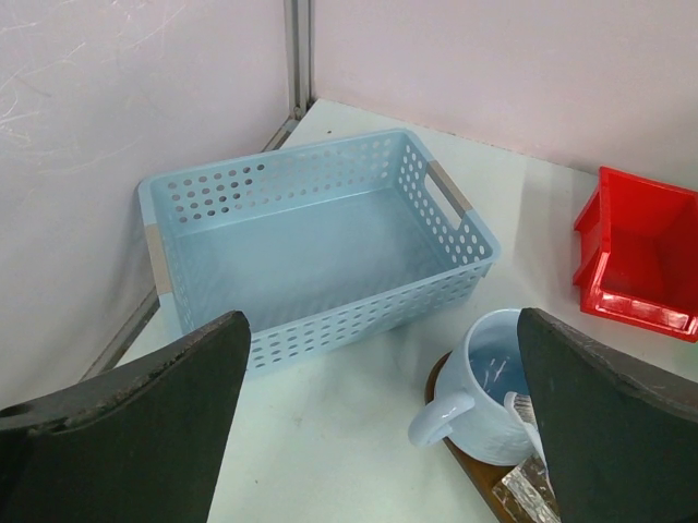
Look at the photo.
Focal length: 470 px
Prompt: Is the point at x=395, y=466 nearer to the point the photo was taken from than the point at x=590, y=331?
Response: Yes

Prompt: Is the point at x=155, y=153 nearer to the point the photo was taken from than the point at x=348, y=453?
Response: No

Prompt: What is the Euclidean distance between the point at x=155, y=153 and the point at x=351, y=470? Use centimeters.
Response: 35.1

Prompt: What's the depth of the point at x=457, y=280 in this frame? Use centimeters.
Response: 43.0

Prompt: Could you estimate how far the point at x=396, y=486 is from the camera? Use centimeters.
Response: 37.8

